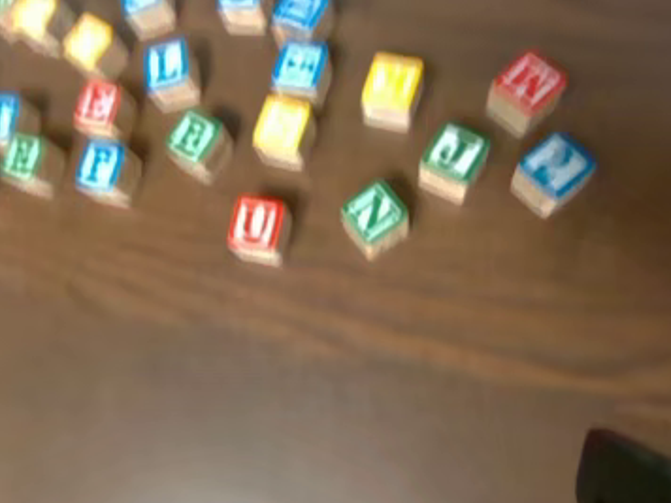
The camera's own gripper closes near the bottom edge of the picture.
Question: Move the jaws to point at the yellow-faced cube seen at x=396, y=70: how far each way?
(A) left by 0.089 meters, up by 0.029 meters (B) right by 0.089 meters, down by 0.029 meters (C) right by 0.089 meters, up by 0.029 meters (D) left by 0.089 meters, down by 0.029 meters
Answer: (C)

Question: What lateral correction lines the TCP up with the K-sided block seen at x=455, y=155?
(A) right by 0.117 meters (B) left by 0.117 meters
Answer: (A)

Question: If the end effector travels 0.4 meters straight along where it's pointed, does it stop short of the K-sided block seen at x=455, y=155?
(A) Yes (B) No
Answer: (B)

